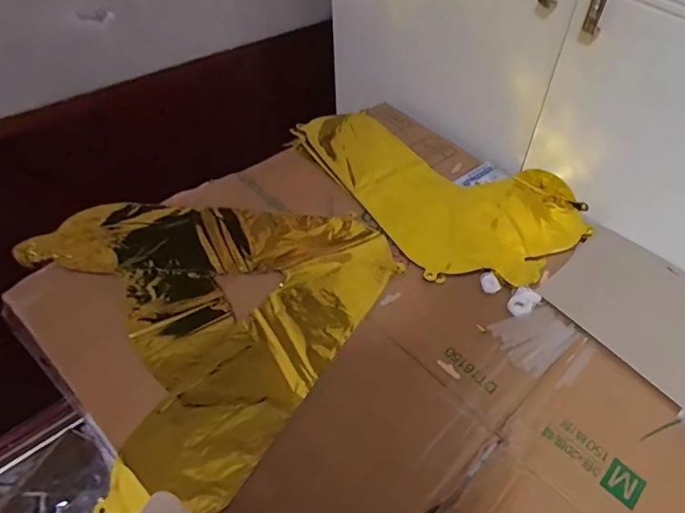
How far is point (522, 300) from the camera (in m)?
0.540
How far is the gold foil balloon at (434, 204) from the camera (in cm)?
67.2
